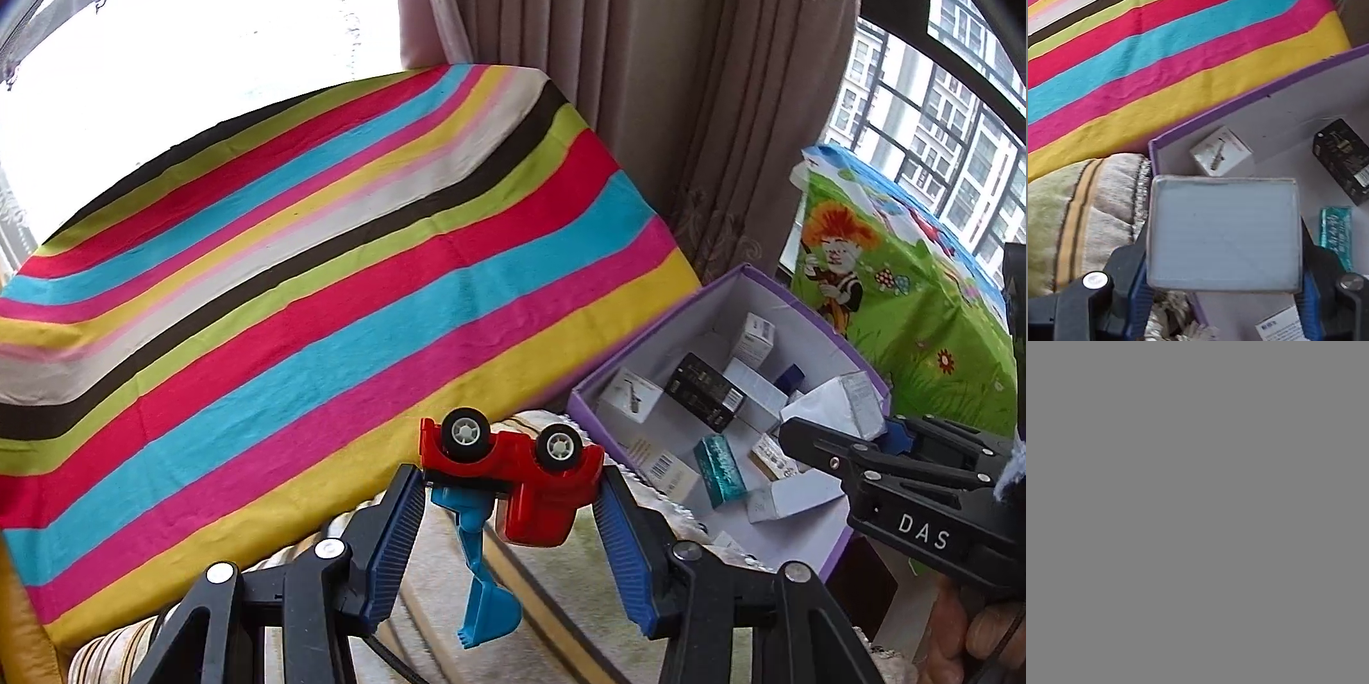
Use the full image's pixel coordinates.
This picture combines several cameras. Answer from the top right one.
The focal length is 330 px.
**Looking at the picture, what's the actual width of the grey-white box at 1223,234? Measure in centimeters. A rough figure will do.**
4 centimeters

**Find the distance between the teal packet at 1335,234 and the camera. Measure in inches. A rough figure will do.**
11 inches

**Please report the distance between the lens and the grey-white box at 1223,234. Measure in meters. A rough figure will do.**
0.08 meters

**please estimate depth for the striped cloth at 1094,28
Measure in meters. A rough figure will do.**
0.40 meters

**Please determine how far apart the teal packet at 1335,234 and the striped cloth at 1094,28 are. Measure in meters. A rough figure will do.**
0.39 meters

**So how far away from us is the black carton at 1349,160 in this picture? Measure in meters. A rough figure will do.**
0.30 meters

